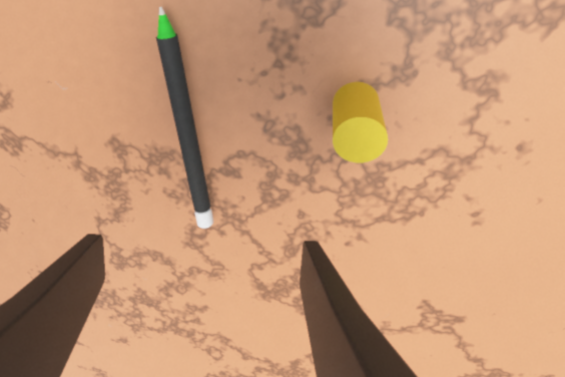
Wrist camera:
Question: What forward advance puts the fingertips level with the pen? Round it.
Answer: 2 in

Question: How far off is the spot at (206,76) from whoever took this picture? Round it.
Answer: 6 in

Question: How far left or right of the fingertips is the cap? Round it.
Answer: 2 in to the right

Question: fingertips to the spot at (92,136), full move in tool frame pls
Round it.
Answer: 2 in to the left; 1 in up; 3 in forward

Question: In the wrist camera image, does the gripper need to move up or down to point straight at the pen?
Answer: up

